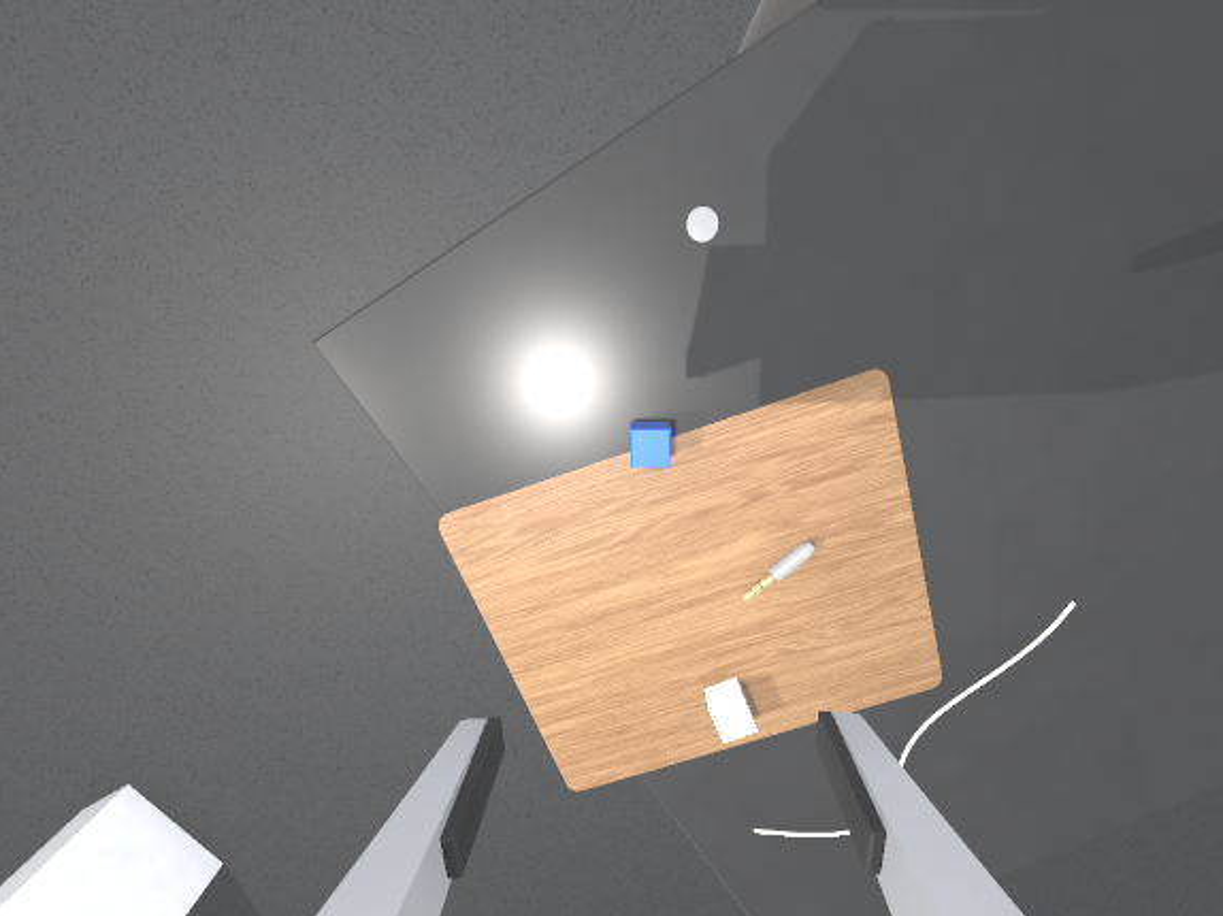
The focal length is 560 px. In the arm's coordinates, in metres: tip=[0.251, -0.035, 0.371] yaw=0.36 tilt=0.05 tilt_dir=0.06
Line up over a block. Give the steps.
Block: at (650, 444)
Spot straight below the gripper: (632, 432)
Gap right in the picture ≈ 0.012 m
Gap up in the picture ≈ -0.008 m
Picture right, in the arm's axes = (cos(yaw), sin(yaw)) = (cos(0.36), sin(0.36)) = (0.936, 0.352)
Picture up, in the arm's axes = (-sin(yaw), cos(yaw)) = (-0.352, 0.936)
Move = gap right × picture right + gap up × picture up = 0.012 × (0.936, 0.352) + (-0.008) × (-0.352, 0.936) = (0.014, -0.003) m
Goal = tip + move = (0.251, -0.035) + (0.014, -0.003) = (0.265, -0.038) m
Length of the move = √(0.014² + (-0.003)²) = 0.014 m
Lined up before moving (within 0.02 m)? 0.014 < 0.02, so yes
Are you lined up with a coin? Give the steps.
Coin: at (702, 224)
Spot straight below the gripper: (632, 432)
Gap right in the picture ≈ 0.048 m
Gap up in the picture ≈ 0.128 m
Picture right, in the arm's axes = (cos(yaw), sin(yaw)) = (cos(0.36), sin(0.36)) = (0.936, 0.352)
Picture up, in the arm's axes = (-sin(yaw), cos(yaw)) = (-0.352, 0.936)
Move = gap right × picture right + gap up × picture up = 0.048 × (0.936, 0.352) + 0.128 × (-0.352, 0.936) = (0.000, 0.137) m
Goal = tip + move = (0.251, -0.035) + (0.000, 0.137) = (0.251, 0.102) m
Length of the move = √(0.000² + 0.137²) = 0.137 m
Lined up (within 0.02 m)? 0.137 ≥ 0.02, so no
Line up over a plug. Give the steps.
Plug: at (783, 567)
Spot straight below the gripper: (632, 432)
Gap right in the picture ≈ 0.113 m
Gap up in the picture ≈ -0.112 m
Picture right, in the arm's axes = (cos(yaw), sin(yaw)) = (cos(0.36), sin(0.36)) = (0.936, 0.352)
Picture up, in the arm's axes = (-sin(yaw), cos(yaw)) = (-0.352, 0.936)
Move = gap right × picture right + gap up × picture up = 0.113 × (0.936, 0.352) + (-0.112) × (-0.352, 0.936) = (0.145, -0.065) m
Goal = tip + move = (0.251, -0.035) + (0.145, -0.065) = (0.396, -0.100) m
Length of the move = √(0.145² + (-0.065)²) = 0.159 m
Lined up before moving (within 0.02 m)? 0.159 ≥ 0.02, so no
